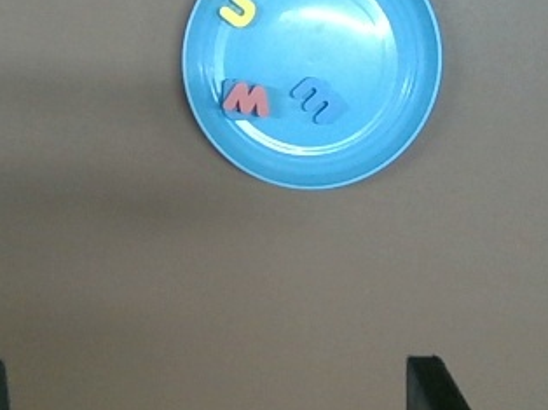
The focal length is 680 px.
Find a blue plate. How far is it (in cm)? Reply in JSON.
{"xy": [313, 53], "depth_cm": 53.0}
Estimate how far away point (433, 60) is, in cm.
51.0
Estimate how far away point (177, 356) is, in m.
0.57
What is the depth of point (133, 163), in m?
0.55
